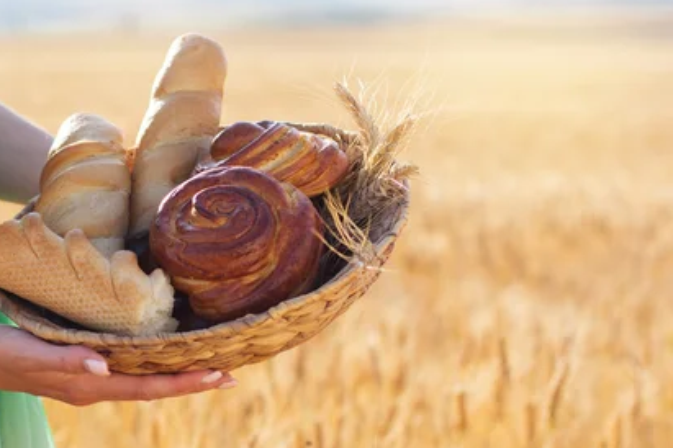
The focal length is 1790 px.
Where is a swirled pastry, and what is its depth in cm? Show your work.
Location: (236, 241)
Opposite edges: (149, 236), (321, 247)
Span in pixels = sqrt((321 - 149)**2 + (247 - 236)**2) = 172 px
Real span ~ 11.2 cm
Distance = focal length * real span / span in pixels = 1790 * 11.2 / 172 = 116.6 cm
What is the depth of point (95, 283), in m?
1.166
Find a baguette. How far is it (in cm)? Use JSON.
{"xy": [79, 280], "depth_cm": 117.2}
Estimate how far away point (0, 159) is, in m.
1.483
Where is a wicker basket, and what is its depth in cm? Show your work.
Location: (246, 327)
Opposite edges: (46, 340), (406, 216)
Span in pixels = sqrt((406 - 46)**2 + (340 - 216)**2) = 381 px
Real span ~ 24.7 cm
Distance = focal length * real span / span in pixels = 1790 * 24.7 / 381 = 116.0 cm
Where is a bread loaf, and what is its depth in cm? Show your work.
Location: (176, 125)
Opposite edges: (135, 236), (207, 38)
Span in pixels = sqrt((207 - 135)**2 + (236 - 38)**2) = 211 px
Real span ~ 15.3 cm
Distance = focal length * real span / span in pixels = 1790 * 15.3 / 211 = 129.8 cm
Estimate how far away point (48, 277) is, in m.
1.186
